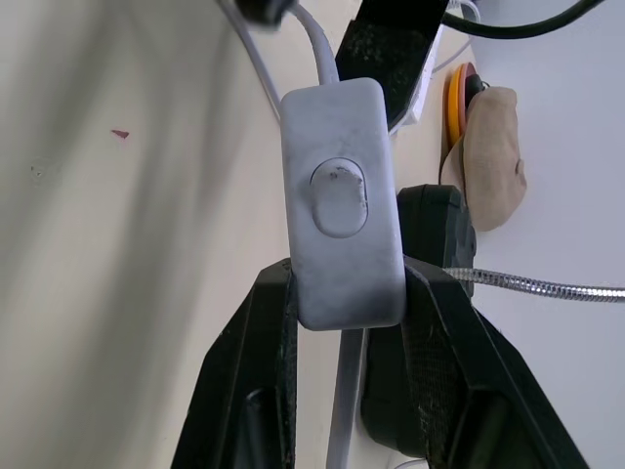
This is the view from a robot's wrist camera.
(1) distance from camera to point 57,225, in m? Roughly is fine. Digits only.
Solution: 0.13
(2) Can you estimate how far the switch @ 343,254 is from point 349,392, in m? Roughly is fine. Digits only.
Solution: 0.04
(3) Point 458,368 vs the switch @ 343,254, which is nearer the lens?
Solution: point 458,368
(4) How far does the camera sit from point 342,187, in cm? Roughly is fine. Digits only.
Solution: 8
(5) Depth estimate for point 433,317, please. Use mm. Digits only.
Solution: 70
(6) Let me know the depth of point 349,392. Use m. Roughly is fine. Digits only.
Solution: 0.10
